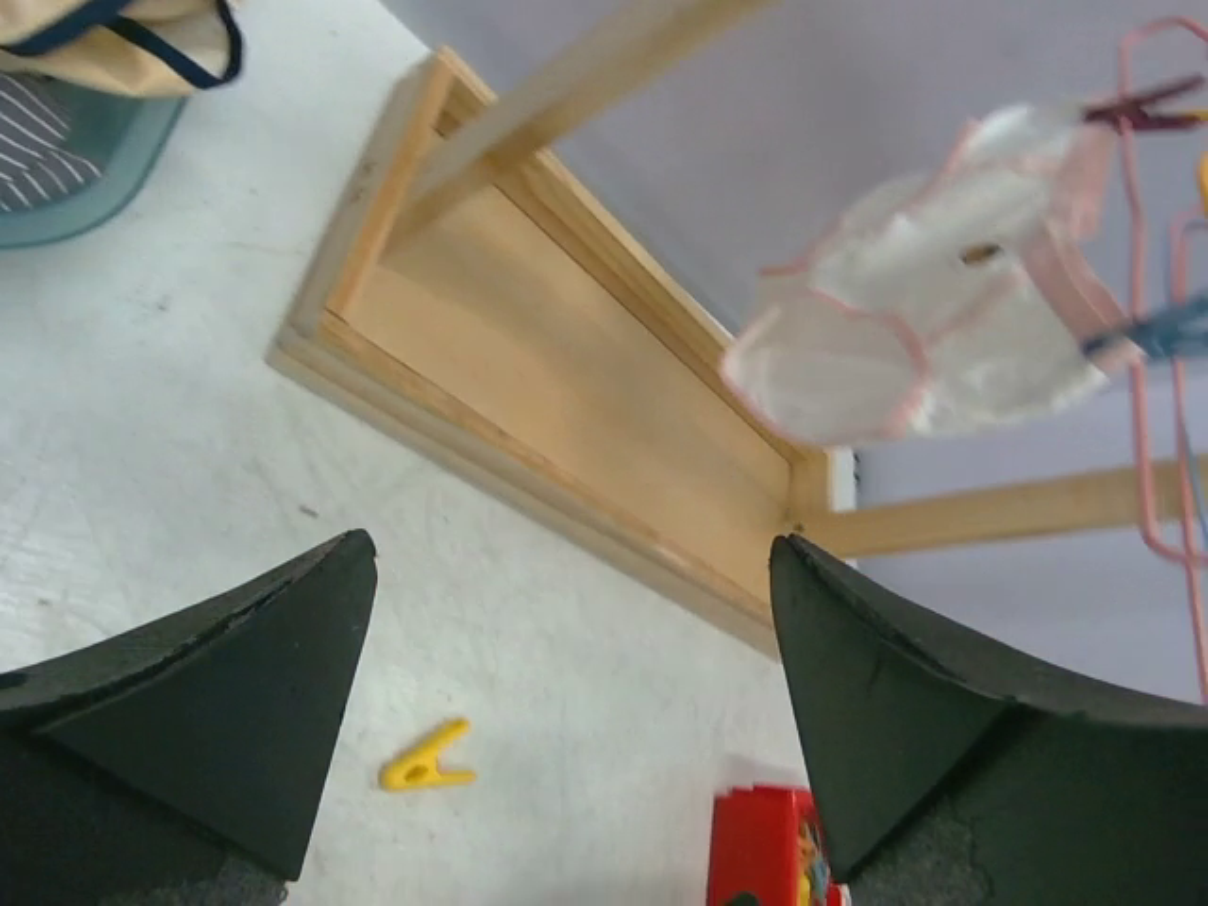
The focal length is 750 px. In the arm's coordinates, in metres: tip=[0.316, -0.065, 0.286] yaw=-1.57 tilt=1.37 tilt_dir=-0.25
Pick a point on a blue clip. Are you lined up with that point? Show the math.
Blue clip: at (1135, 333)
Where the gripper would land, going straight down: (111, 642)
Error right in the image ≈ 0.247 m
Error up in the image ≈ 0.128 m
Image right, in the arm's axes = (cos(yaw), sin(yaw)) = (cos(-1.57), sin(-1.57)) = (0.001, -1.000)
Image up, in the arm's axes = (-sin(yaw), cos(yaw)) = (1.000, 0.001)
Move = error right × image right + error up × image up = 0.247 × (0.001, -1.000) + 0.128 × (1.000, 0.001) = (0.128, -0.247) m
Target = tip + move = (0.316, -0.065) + (0.128, -0.247) = (0.444, -0.312) m
Distance to move = √(0.128² + (-0.247)²) = 0.278 m
Lined up (within 0.02 m)? 0.278 ≥ 0.02, so no
